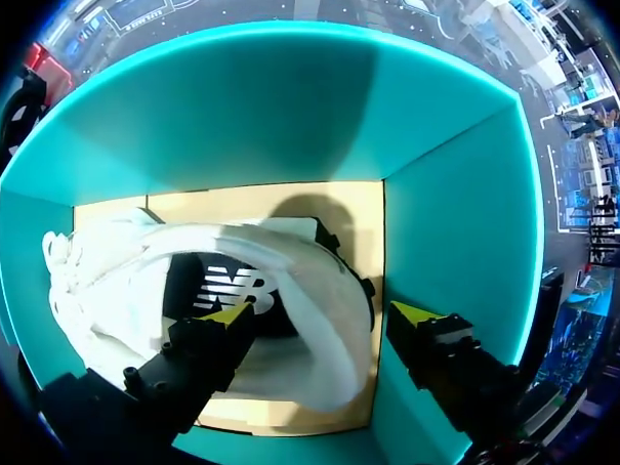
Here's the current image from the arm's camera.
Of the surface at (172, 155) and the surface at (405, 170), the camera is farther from the surface at (405, 170).
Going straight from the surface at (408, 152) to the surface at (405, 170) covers 1.2 inches.
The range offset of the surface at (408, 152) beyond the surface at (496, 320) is 1.9 inches.
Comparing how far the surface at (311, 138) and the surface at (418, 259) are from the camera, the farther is the surface at (418, 259).
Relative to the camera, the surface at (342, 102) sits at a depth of 2.5 inches.
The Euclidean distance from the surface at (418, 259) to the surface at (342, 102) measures 4.1 inches.
